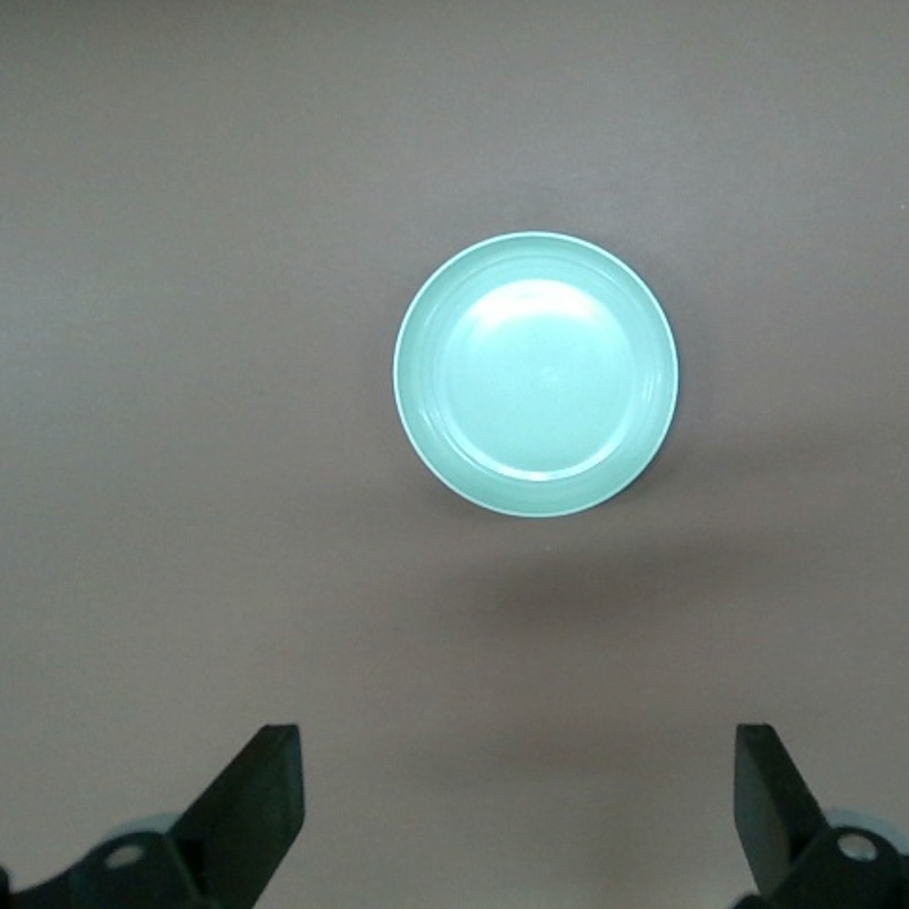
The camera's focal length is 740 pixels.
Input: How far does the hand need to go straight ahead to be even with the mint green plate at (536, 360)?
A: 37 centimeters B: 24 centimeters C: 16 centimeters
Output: A
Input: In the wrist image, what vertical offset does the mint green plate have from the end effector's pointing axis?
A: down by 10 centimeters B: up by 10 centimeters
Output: B
